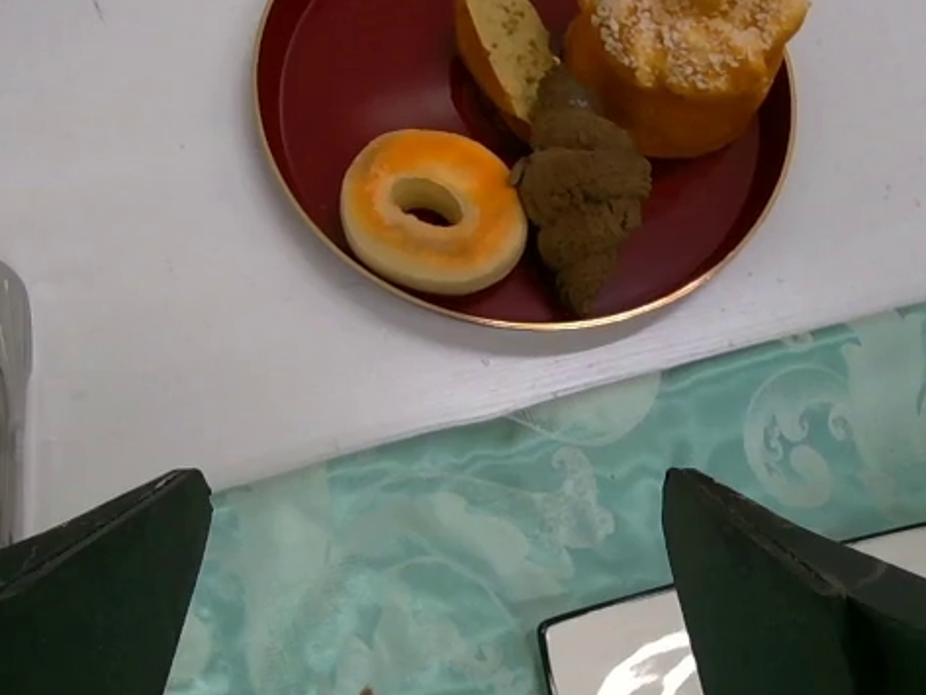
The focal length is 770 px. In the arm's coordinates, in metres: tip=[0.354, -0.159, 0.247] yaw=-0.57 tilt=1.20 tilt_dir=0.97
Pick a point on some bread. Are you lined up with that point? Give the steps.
Bread: at (500, 30)
Spot straight below the gripper: (423, 583)
Error right in the image ≈ 0.039 m
Error up in the image ≈ 0.285 m
Image right, in the arm's axes = (cos(yaw), sin(yaw)) = (cos(-0.57), sin(-0.57)) = (0.842, -0.540)
Image up, in the arm's axes = (-sin(yaw), cos(yaw)) = (0.540, 0.842)
Move = error right · image right + error up · image up = 0.039 · (0.842, -0.540) + 0.285 · (0.540, 0.842) = (0.187, 0.219) m
New position = tip + move = (0.354, -0.159) + (0.187, 0.219) = (0.541, 0.060) m
Length of the move = √(0.187² + 0.219²) = 0.288 m
Lined up (within 0.02 m)? 0.288 ≥ 0.02, so no
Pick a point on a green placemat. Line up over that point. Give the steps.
Green placemat: at (400, 568)
Spot straight below the gripper: (423, 583)
Error right in the image ≈ -0.011 m
Error up in the image ≈ 0.007 m
Image right, in the arm's axes = (cos(yaw), sin(yaw)) = (cos(-0.57), sin(-0.57)) = (0.842, -0.540)
Image up, in the arm's axes = (-sin(yaw), cos(yaw)) = (0.540, 0.842)
Move = error right · image right + error up · image up = -0.011 · (0.842, -0.540) + 0.007 · (0.540, 0.842) = (-0.005, 0.012) m
New position = tip + move = (0.354, -0.159) + (-0.005, 0.012) = (0.349, -0.147) m
Length of the move = √((-0.005)² + 0.012²) = 0.013 m
Lined up before moving (within 0.02 m)? 0.013 < 0.02, so yes
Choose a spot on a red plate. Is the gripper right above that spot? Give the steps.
Red plate: at (357, 63)
Spot straight below the gripper: (423, 583)
Error right in the image ≈ -0.040 m
Error up in the image ≈ 0.294 m
Image right, in the arm's axes = (cos(yaw), sin(yaw)) = (cos(-0.57), sin(-0.57)) = (0.842, -0.540)
Image up, in the arm's axes = (-sin(yaw), cos(yaw)) = (0.540, 0.842)
Move = error right · image right + error up · image up = -0.040 · (0.842, -0.540) + 0.294 · (0.540, 0.842) = (0.125, 0.269) m
New position = tip + move = (0.354, -0.159) + (0.125, 0.269) = (0.479, 0.110) m
Length of the move = √(0.125² + 0.269²) = 0.297 m
Lined up (within 0.02 m)? 0.297 ≥ 0.02, so no
